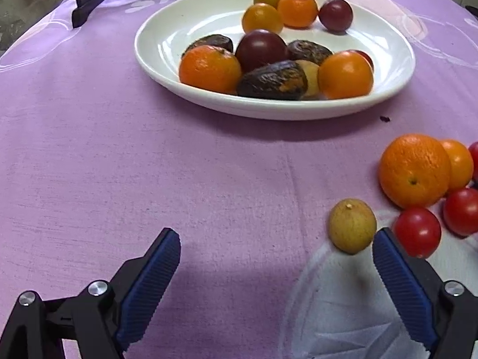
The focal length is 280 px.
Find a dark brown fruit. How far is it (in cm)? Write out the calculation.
Location: (283, 81)
Edges: (242, 77), (307, 81)
Span in the image = √((307 - 242)² + (81 - 77)²) = 65 px
Real span ≈ 3.7 cm
Depth = focal length · real span / span in the image = 280 · 3.7 / 65 = 15.9 cm
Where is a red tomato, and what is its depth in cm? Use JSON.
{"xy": [418, 229], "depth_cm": 12.1}
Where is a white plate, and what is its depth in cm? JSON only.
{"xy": [190, 18], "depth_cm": 26.6}
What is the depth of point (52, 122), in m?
0.172
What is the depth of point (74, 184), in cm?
14.3
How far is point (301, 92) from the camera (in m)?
0.153
